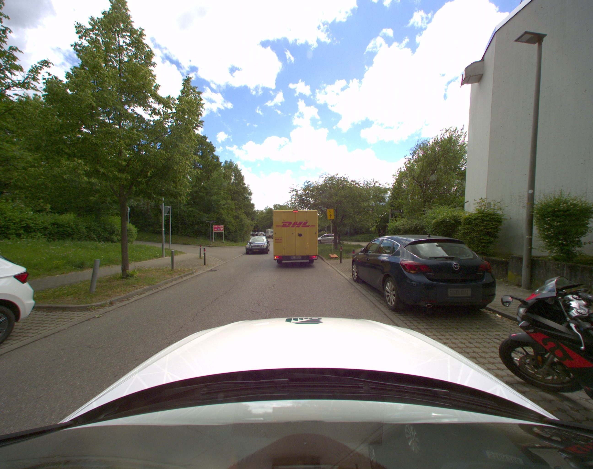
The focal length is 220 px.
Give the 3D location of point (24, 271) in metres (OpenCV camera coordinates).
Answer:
(-4.12, 0.56, 3.31)

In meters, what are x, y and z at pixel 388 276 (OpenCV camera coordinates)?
(1.77, 0.87, 4.47)

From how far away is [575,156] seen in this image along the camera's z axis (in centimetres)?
579

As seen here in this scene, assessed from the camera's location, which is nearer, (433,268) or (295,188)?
(433,268)

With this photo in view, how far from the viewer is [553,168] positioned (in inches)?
247

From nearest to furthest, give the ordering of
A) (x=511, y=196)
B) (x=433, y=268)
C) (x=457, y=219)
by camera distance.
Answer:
(x=433, y=268)
(x=511, y=196)
(x=457, y=219)

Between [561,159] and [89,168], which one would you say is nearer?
[89,168]

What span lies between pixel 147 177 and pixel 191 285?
3.61 metres

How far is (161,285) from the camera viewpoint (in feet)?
22.1

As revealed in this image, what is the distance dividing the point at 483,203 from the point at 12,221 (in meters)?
18.7

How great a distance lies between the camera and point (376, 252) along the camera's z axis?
5.41m

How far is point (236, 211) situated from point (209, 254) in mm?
17032

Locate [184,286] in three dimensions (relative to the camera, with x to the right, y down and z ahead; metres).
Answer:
(-3.51, 1.58, 6.68)

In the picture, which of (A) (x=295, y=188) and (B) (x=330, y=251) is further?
(A) (x=295, y=188)

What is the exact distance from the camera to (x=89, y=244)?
10.9 m

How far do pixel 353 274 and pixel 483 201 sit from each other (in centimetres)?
597

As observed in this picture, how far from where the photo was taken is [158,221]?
83.2 ft

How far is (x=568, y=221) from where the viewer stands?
491 cm

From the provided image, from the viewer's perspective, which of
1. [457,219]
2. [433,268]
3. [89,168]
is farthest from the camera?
[457,219]

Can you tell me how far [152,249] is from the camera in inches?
551

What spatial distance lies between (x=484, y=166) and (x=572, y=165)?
2.80m

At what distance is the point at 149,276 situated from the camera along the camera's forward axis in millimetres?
7091

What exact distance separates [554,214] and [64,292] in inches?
447
